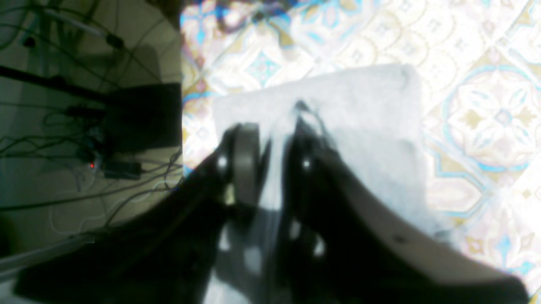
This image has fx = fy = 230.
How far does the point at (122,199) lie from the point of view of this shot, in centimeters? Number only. 102.9
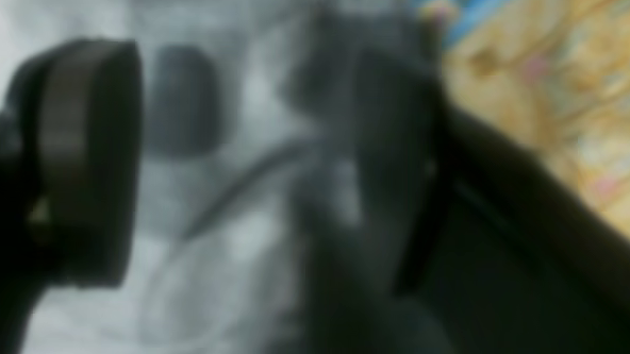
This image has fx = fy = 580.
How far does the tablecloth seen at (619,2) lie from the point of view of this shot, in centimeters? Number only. 18.2
